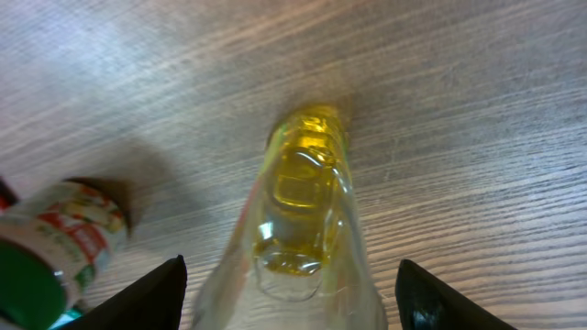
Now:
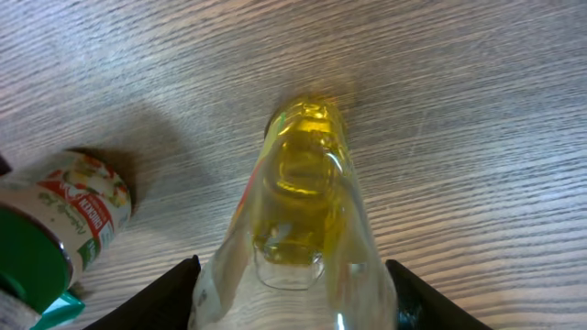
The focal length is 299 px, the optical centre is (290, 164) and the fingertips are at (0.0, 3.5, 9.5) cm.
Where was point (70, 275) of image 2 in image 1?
[66, 300]
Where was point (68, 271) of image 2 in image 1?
[64, 297]
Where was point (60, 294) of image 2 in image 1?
[59, 316]
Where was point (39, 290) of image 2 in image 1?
[38, 315]
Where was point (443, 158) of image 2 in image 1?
[418, 182]
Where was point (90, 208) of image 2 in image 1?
[85, 237]
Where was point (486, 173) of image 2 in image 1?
[461, 195]
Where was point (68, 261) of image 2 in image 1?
[64, 287]
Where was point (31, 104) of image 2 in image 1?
[33, 140]
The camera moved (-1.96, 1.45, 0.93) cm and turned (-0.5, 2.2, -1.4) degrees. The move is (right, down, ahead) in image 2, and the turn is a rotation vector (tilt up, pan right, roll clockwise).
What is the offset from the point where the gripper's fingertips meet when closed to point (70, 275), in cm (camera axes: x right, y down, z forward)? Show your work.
Match in image 1: (66, 300)
Lens distortion: small
Without the rotation = (66, 300) rotated by (0.5, -2.2, 1.4) degrees = (45, 295)
Parallax in x = 45 - 70 = -25 px
Pixels from centre = 45 - 290 = -245 px
Depth = (focal length * move right - pixels from centre * move ahead) / parallax = (299 * (-1.96) - (-245) * 0.93) / (-25) = (-586.04 - (-227.85)) / (-25) = -358.19 / (-25) = 14.3 cm
Right of the camera ≈ -10.7 cm
Down from the camera ≈ 5.4 cm
Offset = (right, down, depth) - fingertips = (-10.7, 5.4, 14.3) - (0.0, 3.5, 9.5) = (-10.7, 1.9, 4.8) cm
Between the fingers? no
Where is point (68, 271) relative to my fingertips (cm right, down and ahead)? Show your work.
Match in image 1: (64, 297)
Lens distortion: small
Without the rotation = (64, 297) rotated by (0.5, -2.2, 1.4) degrees = (43, 292)
Parallax in x = 43 - 68 = -25 px
Pixels from centre = 43 - 290 = -247 px
Depth = (focal length * move right - pixels from centre * move ahead) / parallax = (299 * (-1.96) - (-247) * 0.93) / (-25) = (-586.04 - (-229.71)) / (-25) = -356.33 / (-25) = 14.3 cm
Right of the camera ≈ -10.8 cm
Down from the camera ≈ 5.2 cm
Offset = (right, down, depth) - fingertips = (-10.8, 5.2, 14.3) - (0.0, 3.5, 9.5) = (-10.8, 1.7, 4.8) cm
Between the fingers? no
